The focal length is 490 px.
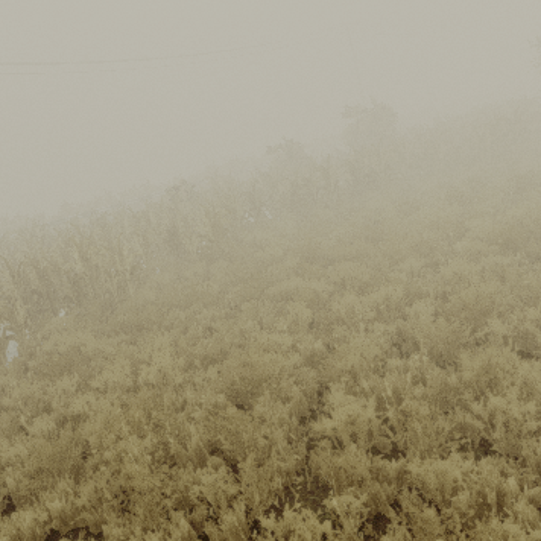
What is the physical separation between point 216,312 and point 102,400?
114 inches

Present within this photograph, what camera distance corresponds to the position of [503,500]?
13.2 ft

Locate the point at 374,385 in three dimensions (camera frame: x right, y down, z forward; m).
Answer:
(1.07, 1.21, 5.49)

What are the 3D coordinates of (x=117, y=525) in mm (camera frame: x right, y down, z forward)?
(-1381, 2259, 4310)

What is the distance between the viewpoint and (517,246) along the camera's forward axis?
358 inches

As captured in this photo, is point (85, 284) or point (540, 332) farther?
point (85, 284)

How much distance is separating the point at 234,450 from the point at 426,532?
1930 millimetres

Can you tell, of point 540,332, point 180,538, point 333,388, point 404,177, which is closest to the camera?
point 180,538

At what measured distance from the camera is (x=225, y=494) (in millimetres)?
4444

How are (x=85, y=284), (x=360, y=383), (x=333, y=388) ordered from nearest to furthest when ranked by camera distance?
(x=333, y=388) → (x=360, y=383) → (x=85, y=284)

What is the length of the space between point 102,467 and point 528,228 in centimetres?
878

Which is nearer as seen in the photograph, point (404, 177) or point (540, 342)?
point (540, 342)

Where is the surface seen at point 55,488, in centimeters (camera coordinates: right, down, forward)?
(-218, 219, 476)

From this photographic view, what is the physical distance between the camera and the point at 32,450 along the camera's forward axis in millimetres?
5549

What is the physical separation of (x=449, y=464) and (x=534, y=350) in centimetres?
284

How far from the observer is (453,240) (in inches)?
412

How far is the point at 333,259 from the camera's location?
1111cm

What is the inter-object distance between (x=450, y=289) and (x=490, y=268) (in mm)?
1065

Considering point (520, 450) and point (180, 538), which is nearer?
point (180, 538)

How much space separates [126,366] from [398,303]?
422 centimetres

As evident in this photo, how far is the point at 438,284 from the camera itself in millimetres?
8184

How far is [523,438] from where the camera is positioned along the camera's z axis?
479cm

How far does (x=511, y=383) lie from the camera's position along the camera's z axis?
5.22m
